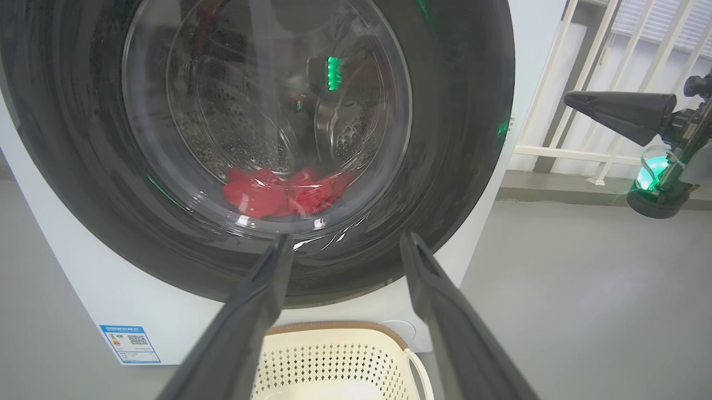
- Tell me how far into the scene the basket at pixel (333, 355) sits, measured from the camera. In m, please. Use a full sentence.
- From the lens, the basket at pixel (333, 355) is about 0.466 m away.
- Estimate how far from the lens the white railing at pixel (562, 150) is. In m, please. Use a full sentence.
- Measured from the camera, the white railing at pixel (562, 150) is 1.310 m away.
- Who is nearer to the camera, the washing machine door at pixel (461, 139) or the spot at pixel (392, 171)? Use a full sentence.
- Out of the washing machine door at pixel (461, 139) and the spot at pixel (392, 171), closest to the camera is the washing machine door at pixel (461, 139).
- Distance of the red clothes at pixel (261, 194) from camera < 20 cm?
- no
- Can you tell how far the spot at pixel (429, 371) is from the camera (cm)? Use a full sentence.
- From the viewpoint of this photo, the spot at pixel (429, 371) is 50.7 cm away.
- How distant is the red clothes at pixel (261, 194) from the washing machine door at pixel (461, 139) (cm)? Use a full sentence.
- Taking depth into account, the washing machine door at pixel (461, 139) and the red clothes at pixel (261, 194) are 27.4 cm apart.
